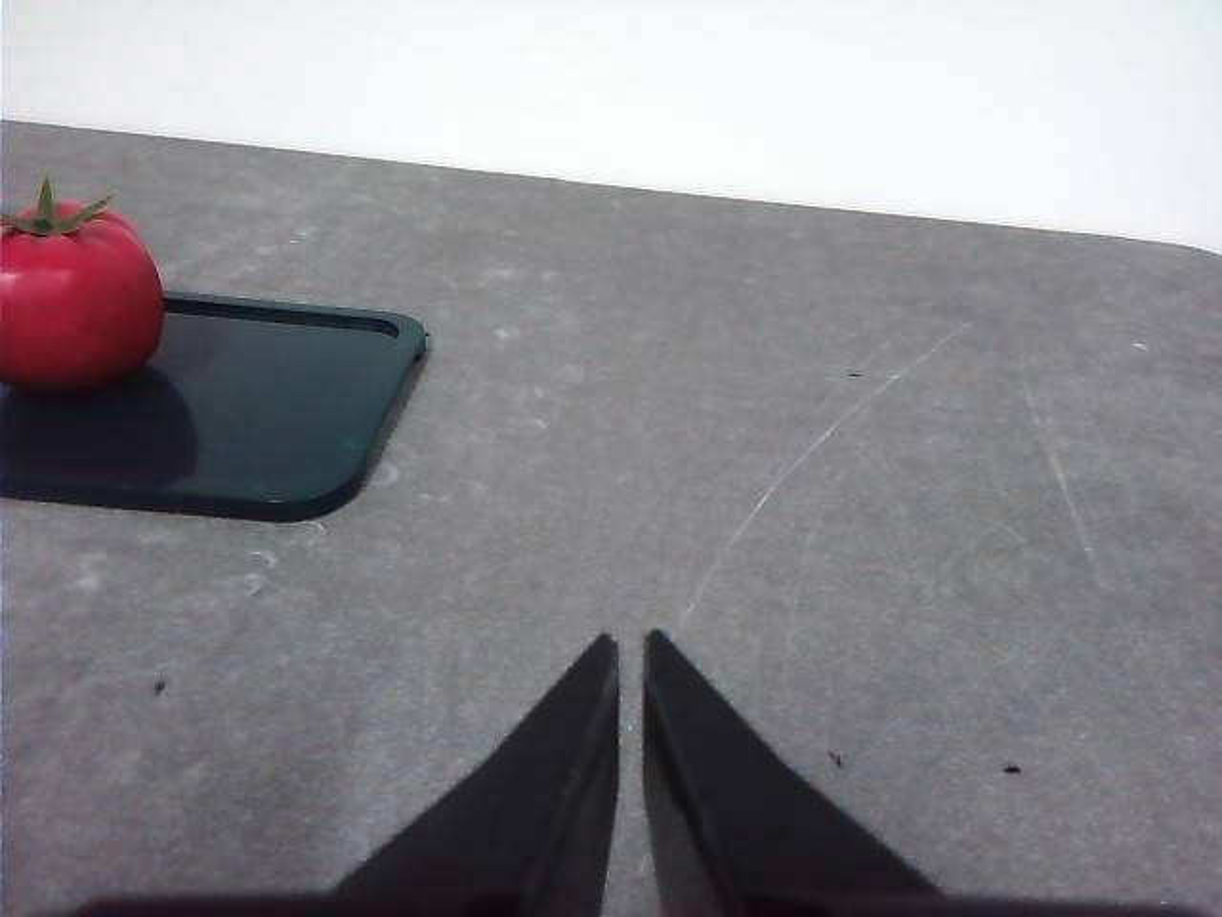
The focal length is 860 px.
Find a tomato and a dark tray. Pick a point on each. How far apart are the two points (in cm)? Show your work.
Tomato: at (83, 310), depth ≈ 32.9 cm
Dark tray: at (260, 411), depth ≈ 36.2 cm
Gap across the image ≈ 6.5 cm
Depth gap = 36.2 - 32.9 = 3.3 cm
Total distance = √(gap across the image² + depth gap²) = √(6.5² + 3.3²) = 7.3 cm
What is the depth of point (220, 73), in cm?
65.0
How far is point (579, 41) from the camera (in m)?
0.639
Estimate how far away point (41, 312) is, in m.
0.321
